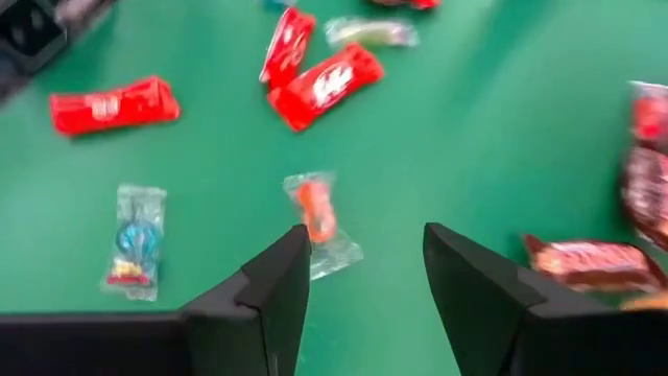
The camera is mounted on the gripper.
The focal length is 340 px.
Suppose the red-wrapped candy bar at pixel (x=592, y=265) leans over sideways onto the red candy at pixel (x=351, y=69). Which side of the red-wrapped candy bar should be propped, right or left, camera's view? left
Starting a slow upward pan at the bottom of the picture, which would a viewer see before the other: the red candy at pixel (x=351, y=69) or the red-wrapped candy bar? the red-wrapped candy bar
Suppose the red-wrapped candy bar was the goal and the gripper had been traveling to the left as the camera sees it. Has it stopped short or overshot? overshot
